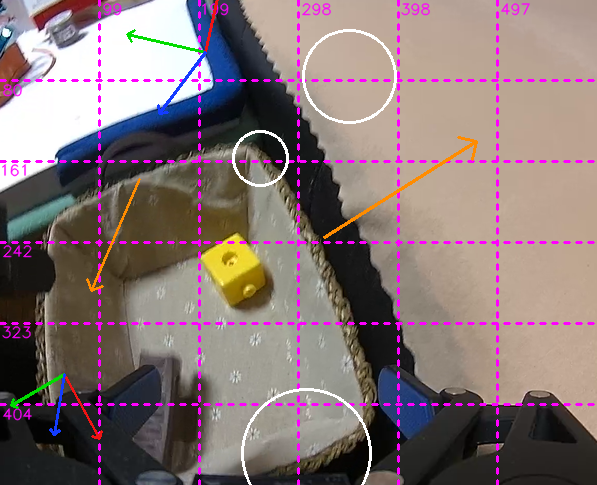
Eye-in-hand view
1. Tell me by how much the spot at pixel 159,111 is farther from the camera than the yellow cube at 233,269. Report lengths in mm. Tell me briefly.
79 millimetres.
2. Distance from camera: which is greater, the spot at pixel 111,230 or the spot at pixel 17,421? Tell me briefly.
That's the spot at pixel 111,230.
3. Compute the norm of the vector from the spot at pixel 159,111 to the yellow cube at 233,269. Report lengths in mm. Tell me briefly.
~197 millimetres
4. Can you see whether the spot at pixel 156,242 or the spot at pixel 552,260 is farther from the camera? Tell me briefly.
Probably the spot at pixel 156,242.
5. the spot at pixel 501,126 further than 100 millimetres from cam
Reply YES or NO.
YES
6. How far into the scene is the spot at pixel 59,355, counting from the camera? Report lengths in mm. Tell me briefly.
The spot at pixel 59,355 sits about 206 millimetres away.
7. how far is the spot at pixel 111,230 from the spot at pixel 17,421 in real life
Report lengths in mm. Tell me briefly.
The distance is about 249 millimetres.
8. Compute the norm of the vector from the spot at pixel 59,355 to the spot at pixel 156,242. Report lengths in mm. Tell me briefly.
Roughly 132 millimetres.
